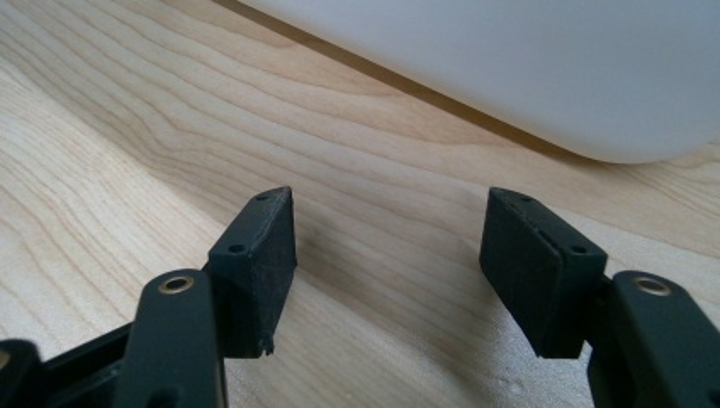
Distance of the spot at (581, 41) from the lens (centimetres)?
Answer: 8.9 centimeters
Please determine whether the spot at (77, 24) is closer to the camera than the bare table at (128, 128). Write 1 for yes and 0 for no.
Answer: 0
Is the spot at (488, 204) less than 5 centimeters out from the lens? Write 1 for yes and 0 for no.
Answer: 0
Please verify whether the lens is less than 10 centimeters from the spot at (340, 58). Write 1 for yes and 0 for no.
Answer: 0
